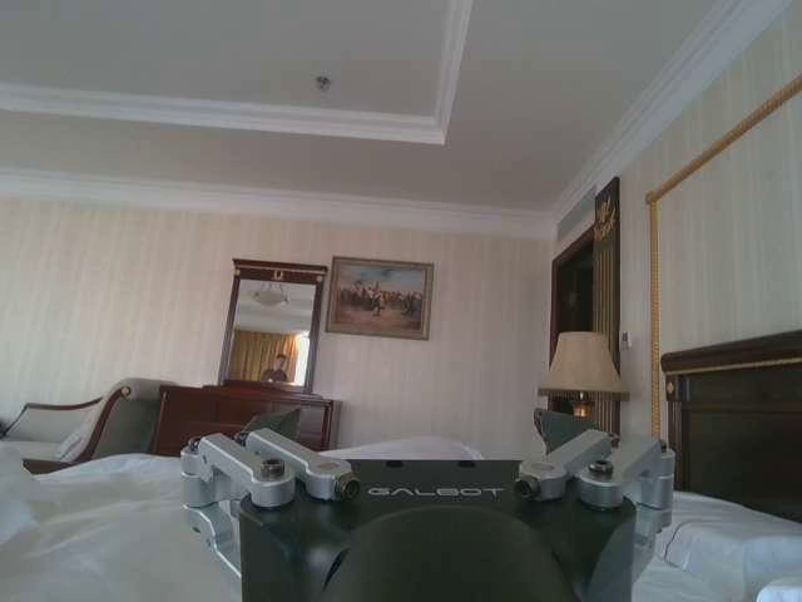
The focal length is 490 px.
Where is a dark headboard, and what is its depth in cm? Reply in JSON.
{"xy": [733, 394], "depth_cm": 160.4}
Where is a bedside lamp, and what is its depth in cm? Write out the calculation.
Pixel: (583, 369)
Edges: (560, 334), (589, 411)
Apparent span = √((589 − 560)² + (411 − 334)²) = 82 px
Real span ≈ 40.3 cm
Distance from the camera = focal length × real span ÷ apparent span = 490 × 40.3 ÷ 82 = 240.8 cm
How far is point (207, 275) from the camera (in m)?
3.854
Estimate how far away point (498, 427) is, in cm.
363.8
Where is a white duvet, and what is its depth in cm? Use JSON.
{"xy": [95, 532], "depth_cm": 53.0}
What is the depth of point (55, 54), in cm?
262.8
